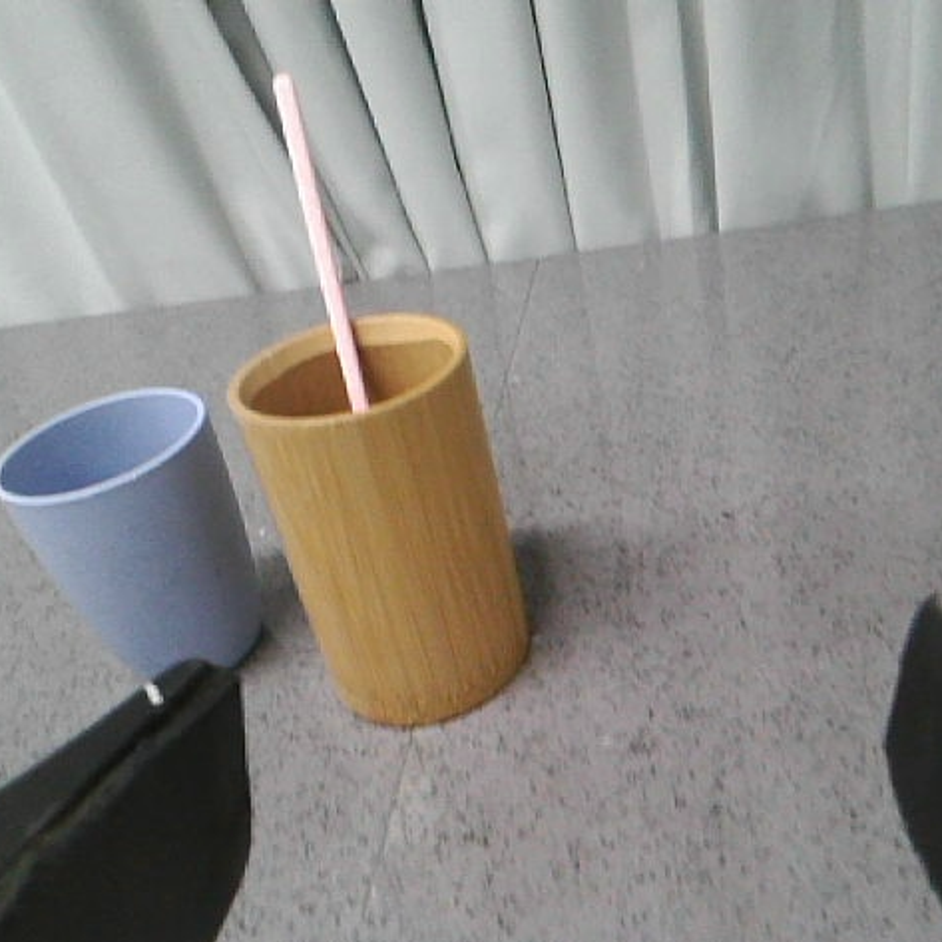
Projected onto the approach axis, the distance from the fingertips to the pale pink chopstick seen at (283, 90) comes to 26 centimetres.
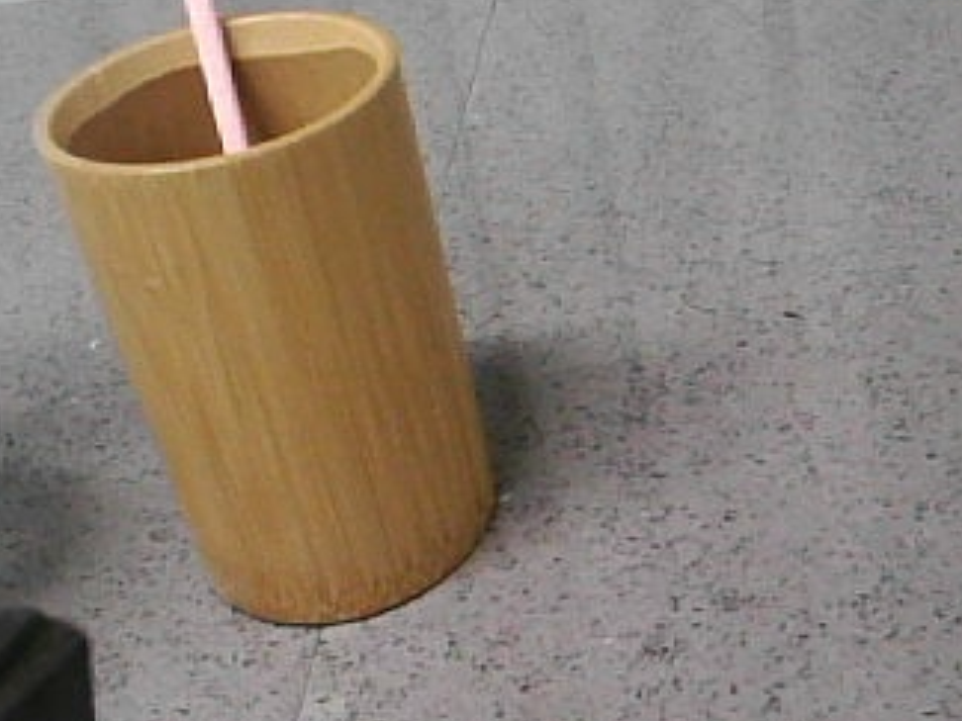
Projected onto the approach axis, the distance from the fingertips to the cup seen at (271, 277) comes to 19 centimetres.
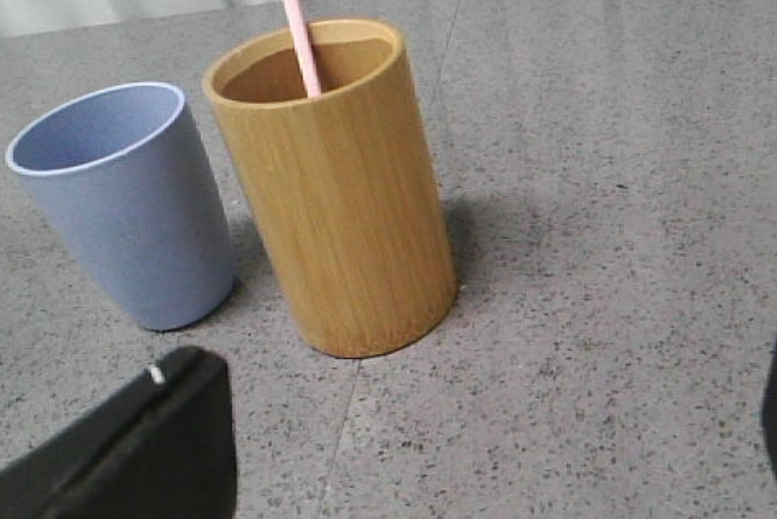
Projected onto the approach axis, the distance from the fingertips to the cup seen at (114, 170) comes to 22 centimetres.
